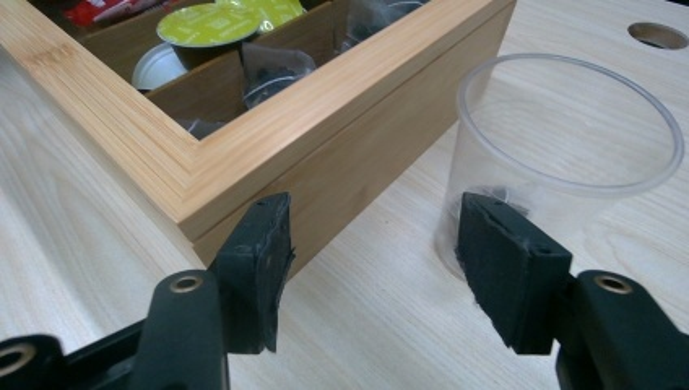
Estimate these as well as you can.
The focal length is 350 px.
Is the spot at pixel (103,304) nearer to the camera than the spot at pixel (93,173), or the other way round? Answer in a sentence.

Of the spot at pixel (93,173) and the spot at pixel (103,304), the lower depth value goes to the spot at pixel (103,304).

which of the spot at pixel (320,259) and the cup @ (561,153) does the camera see from farther away
Answer in a sentence.

Of the spot at pixel (320,259) and the cup @ (561,153), the more distant from the viewpoint is the spot at pixel (320,259).

Calculate the distance from the cup @ (561,153) to the spot at pixel (320,259). Answer in a sentence.

The Euclidean distance from the cup @ (561,153) to the spot at pixel (320,259) measures 0.128 m.

Estimate depth: the spot at pixel (298,168). Answer in a sentence.

Looking through the camera, the spot at pixel (298,168) is about 0.132 m away.

Which is nearer in depth, the spot at pixel (314,291) or the spot at pixel (374,64)? Answer in a sentence.

Comparing how far the spot at pixel (314,291) and the spot at pixel (374,64) are from the camera, the nearer is the spot at pixel (374,64).

If you stretched a string from the spot at pixel (517,203) straight to the spot at pixel (103,304), how long would it be? Answer in a sentence.

The straight-line distance between the spot at pixel (517,203) and the spot at pixel (103,304) is 0.194 m.

What's the straight distance from the spot at pixel (298,168) over to the spot at pixel (314,291)? Answer in a sentence.

Between the spot at pixel (298,168) and the spot at pixel (314,291), the distance is 0.075 m.

Estimate how far from the lens the spot at pixel (517,203) is. Answer in a sentence.

From the viewpoint of this photo, the spot at pixel (517,203) is 0.123 m away.

